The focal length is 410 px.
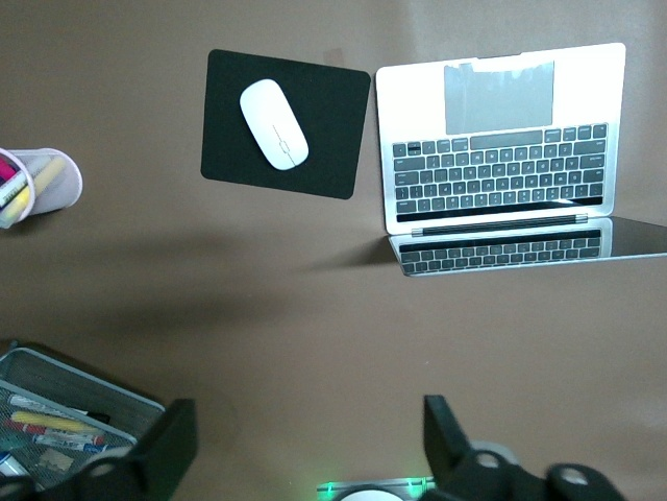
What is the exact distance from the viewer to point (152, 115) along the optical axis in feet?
1.71

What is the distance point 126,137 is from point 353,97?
11.93 inches

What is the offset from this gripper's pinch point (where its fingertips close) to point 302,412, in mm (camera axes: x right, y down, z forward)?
(-43, 183, 463)

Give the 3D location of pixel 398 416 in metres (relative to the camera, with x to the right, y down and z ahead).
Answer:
(0.096, 0.251, 0.624)

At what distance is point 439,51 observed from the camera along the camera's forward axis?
1.624 ft

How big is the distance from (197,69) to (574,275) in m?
0.57

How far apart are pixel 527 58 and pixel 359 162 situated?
24.0 centimetres

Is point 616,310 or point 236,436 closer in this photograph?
point 616,310

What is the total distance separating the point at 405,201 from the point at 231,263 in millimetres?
256

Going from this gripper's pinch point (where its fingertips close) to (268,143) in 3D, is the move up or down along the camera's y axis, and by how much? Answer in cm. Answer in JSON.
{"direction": "up", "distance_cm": 20.2}

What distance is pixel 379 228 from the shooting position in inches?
21.72

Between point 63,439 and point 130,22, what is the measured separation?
1.930 feet

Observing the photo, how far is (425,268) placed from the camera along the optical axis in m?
0.41

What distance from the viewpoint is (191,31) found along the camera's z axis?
1.627 ft

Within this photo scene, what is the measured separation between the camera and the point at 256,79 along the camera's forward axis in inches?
19.99

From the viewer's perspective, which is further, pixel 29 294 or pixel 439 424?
pixel 29 294

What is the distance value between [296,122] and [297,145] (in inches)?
1.09

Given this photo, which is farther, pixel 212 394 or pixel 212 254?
pixel 212 394

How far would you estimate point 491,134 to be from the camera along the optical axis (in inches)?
20.19

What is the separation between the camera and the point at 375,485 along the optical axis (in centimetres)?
65.6

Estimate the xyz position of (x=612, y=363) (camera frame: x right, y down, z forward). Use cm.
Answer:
(40.9, 16.1, 59.3)

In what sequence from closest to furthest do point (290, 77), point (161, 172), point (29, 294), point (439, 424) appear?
1. point (439, 424)
2. point (290, 77)
3. point (161, 172)
4. point (29, 294)

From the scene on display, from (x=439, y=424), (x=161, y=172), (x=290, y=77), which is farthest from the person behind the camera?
(x=161, y=172)

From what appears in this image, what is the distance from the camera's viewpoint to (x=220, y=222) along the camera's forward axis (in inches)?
21.87

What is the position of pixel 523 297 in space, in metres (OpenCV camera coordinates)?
(0.266, 0.061, 0.572)

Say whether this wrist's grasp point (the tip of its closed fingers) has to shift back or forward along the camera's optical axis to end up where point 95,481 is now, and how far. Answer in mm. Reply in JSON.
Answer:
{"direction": "back", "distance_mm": 64}

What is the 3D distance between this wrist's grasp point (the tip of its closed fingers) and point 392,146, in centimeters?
41.6
